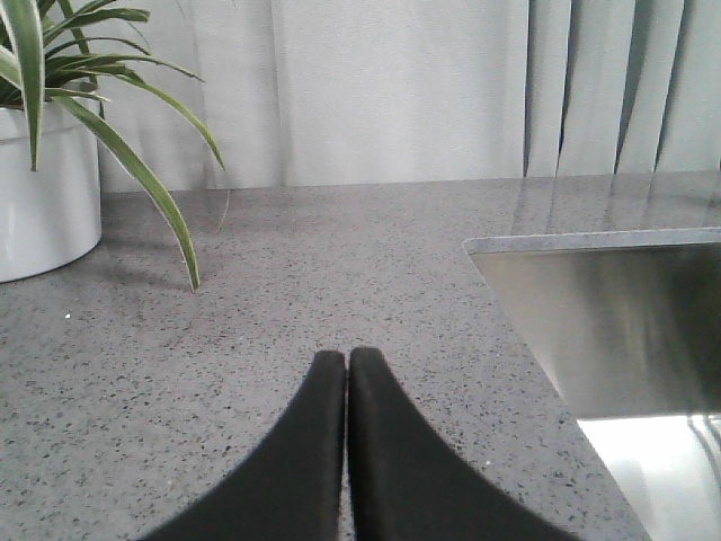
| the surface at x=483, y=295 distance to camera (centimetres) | 40 |
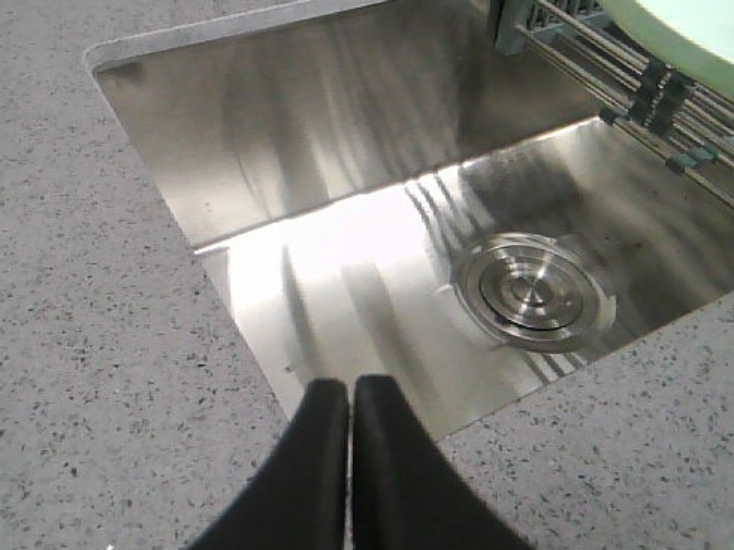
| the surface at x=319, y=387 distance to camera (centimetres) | 11 |
